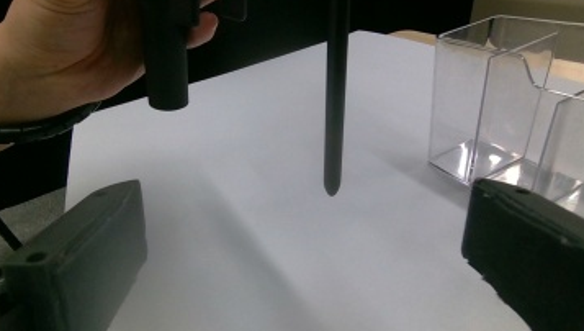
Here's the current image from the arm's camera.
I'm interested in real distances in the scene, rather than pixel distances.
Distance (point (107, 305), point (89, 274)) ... 1 cm.
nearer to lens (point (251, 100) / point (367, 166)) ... Point (367, 166).
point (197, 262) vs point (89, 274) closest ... Point (89, 274).
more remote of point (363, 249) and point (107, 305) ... Point (363, 249).
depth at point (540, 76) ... 24 cm.
